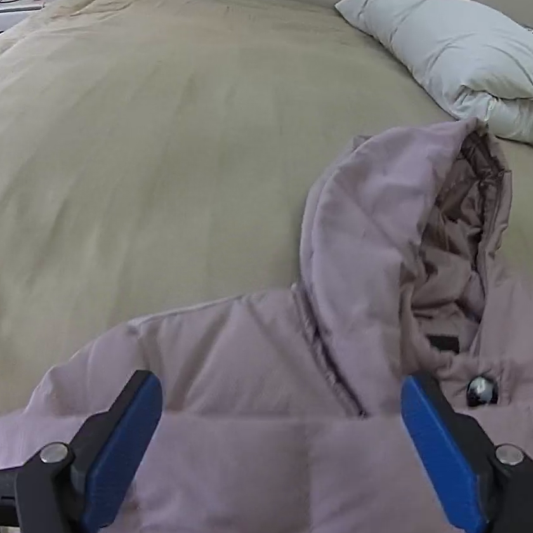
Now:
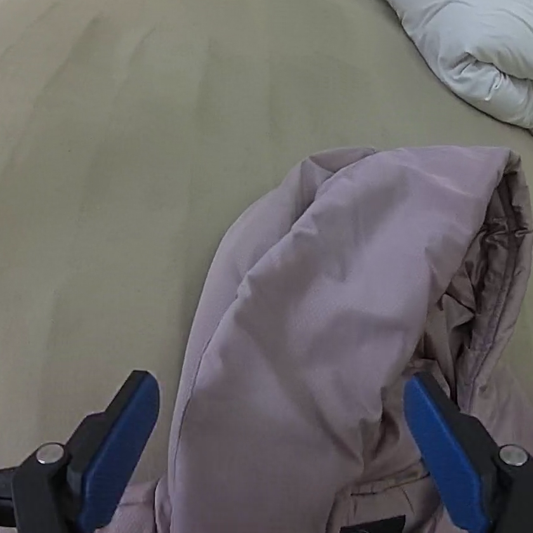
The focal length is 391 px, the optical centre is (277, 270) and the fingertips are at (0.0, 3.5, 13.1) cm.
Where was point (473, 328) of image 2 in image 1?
[481, 235]
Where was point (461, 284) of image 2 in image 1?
[468, 212]
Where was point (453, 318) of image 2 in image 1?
[466, 231]
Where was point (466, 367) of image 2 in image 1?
[481, 259]
